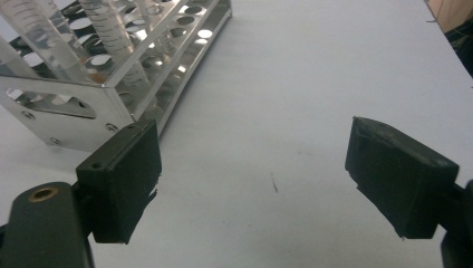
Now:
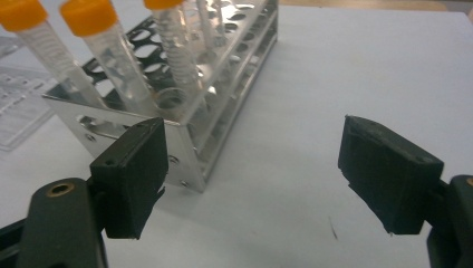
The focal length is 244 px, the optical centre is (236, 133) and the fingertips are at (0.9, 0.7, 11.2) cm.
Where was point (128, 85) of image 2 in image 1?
[56, 55]
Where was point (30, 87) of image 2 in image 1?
out of view
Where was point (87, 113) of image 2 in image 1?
[16, 85]
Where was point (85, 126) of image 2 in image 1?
[21, 103]
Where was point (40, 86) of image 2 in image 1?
out of view
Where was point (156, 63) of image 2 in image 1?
[89, 33]
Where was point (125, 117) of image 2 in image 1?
[53, 85]
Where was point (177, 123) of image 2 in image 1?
[103, 85]
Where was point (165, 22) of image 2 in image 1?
out of view
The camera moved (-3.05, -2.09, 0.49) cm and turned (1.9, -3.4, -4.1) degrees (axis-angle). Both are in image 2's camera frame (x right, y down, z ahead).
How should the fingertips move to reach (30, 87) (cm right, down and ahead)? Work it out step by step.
Match in image 1: out of view, so can't triangulate
Estimated depth ≈ 23.9 cm
Right of the camera ≈ -20.4 cm
Down from the camera ≈ -4.6 cm
Offset = (right, down, depth) - fingertips = (-20.4, -4.6, 23.9) - (0.9, 0.7, 11.2) = (-21.3, -5.3, 12.7) cm
Between the fingers? no
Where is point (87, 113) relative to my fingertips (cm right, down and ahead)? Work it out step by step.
Match in image 1: (16, 85)
Lens distortion: small
With the camera's turn undone = (16, 85) rotated by (-1.9, 3.4, 4.1) degrees = (46, 81)
Parallax in x = 46 - 87 = -41 px
Pixels from centre = 46 - 236 = -190 px
Depth = (focal length · move right - pixels from centre · move ahead) / parallax = (244 · (-3.05) - (-190) · 0.49) / (-41) = (-744.2 - (-93.1)) / (-41) = -651.1 / (-41) = 15.9 cm
Right of the camera = (x - centre x) · depth / focal length = (87 - 236) · 15.9 / 244 = -9.7 cm
Down from the camera = (y - centre y) · depth / focal length = (113 - 133) · 15.9 / 244 = -1.3 cm
Offset = (right, down, depth) - fingertips = (-9.7, -1.3, 15.9) - (0.9, 0.7, 11.2) = (-10.6, -2.0, 4.7) cm
Between the fingers? no
